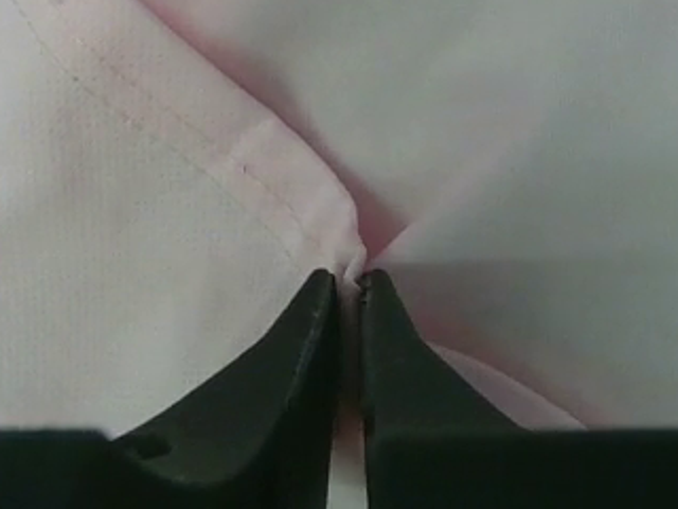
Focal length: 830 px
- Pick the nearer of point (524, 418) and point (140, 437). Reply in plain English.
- Closer: point (140, 437)
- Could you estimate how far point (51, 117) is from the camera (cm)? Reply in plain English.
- 16.6 cm, roughly.
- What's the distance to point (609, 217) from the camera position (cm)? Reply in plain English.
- Close to 14.6 cm.
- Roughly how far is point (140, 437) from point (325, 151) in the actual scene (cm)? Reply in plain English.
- About 9.2 cm.
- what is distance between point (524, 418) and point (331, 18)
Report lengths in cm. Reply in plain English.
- Best guess: 8.4 cm.
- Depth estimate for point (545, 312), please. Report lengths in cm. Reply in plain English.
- Roughly 15.4 cm.
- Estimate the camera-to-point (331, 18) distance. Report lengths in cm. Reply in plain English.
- Maybe 15.7 cm.
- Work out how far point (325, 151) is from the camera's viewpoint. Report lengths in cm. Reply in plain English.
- About 16.3 cm from the camera.
